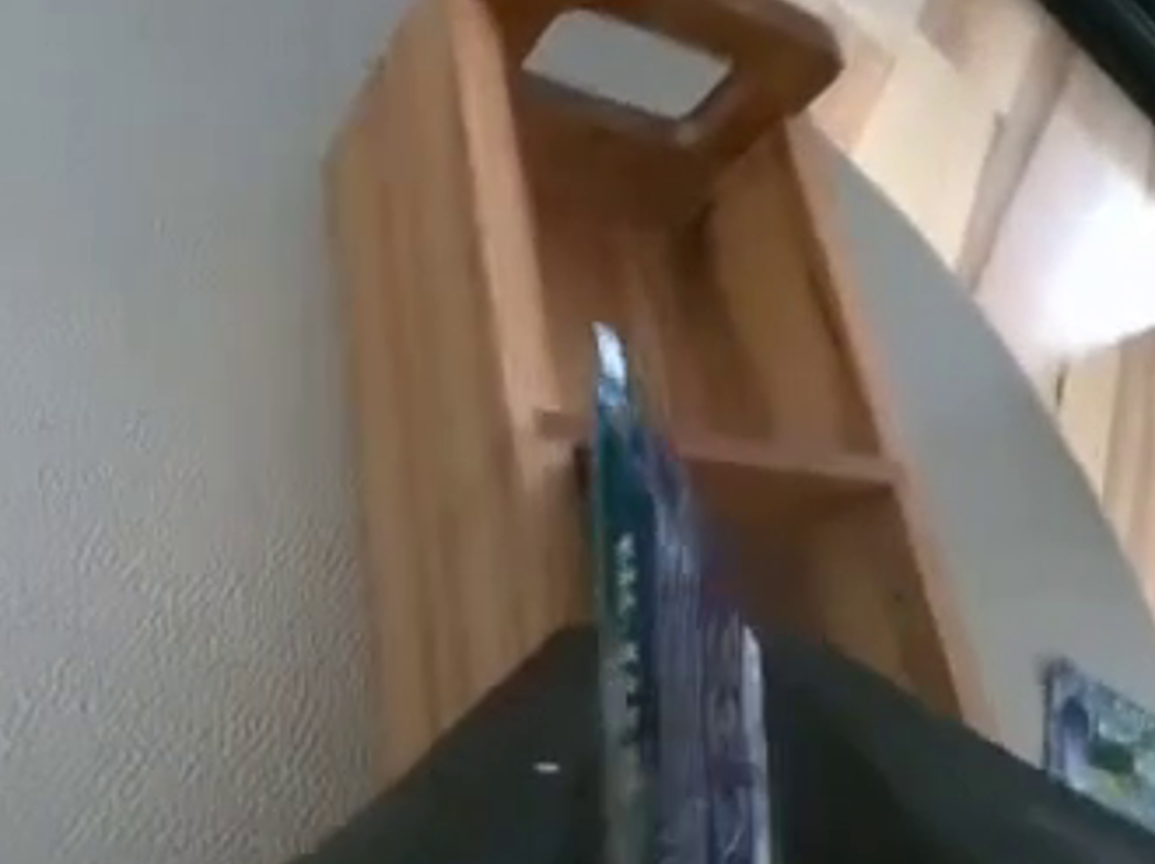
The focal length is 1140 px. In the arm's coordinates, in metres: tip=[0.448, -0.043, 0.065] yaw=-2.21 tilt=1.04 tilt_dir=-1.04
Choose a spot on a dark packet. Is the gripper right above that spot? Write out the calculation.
Dark packet: pixel (680, 655)
Going straight down, the gripper lands at: (690, 680)
Error right in the image ≈ -0.002 m
Error up in the image ≈ 0.002 m
Image right, in the arm's axes = (cos(yaw), sin(yaw)) = (cos(-2.21), sin(-2.21)) = (-0.597, -0.803)
Image up, in the arm's axes = (-sin(yaw), cos(yaw)) = (0.803, -0.597)
Move = error right × image right + error up × image up = -0.002 × (-0.597, -0.803) + 0.002 × (0.803, -0.597) = (0.003, 0.000) m
Target = tip + move = (0.448, -0.043) + (0.003, 0.000) = (0.451, -0.043) m
Length of the move = √(0.003² + 0.000²) = 0.003 m
Lined up (within 0.02 m)? 0.003 < 0.02, so yes
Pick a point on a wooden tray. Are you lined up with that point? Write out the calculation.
Wooden tray: pixel (624, 211)
Going straight down, the gripper lands at: (690, 680)
Error right in the image ≈ 0.030 m (measured in the arm's xy plane; from this camera angle, the point appears left of the landing spot)
Error up in the image ≈ 0.123 m
Image right, in the arm's axes = (cos(yaw), sin(yaw)) = (cos(-2.21), sin(-2.21)) = (-0.597, -0.803)
Image up, in the arm's axes = (-sin(yaw), cos(yaw)) = (0.803, -0.597)
Move = error right × image right + error up × image up = 0.030 × (-0.597, -0.803) + 0.123 × (0.803, -0.597) = (0.081, -0.098) m
Target = tip + move = (0.448, -0.043) + (0.081, -0.098) = (0.529, -0.141) m
Length of the move = √(0.081² + (-0.098)²) = 0.127 m
Lined up (within 0.02 m)? 0.127 ≥ 0.02, so no
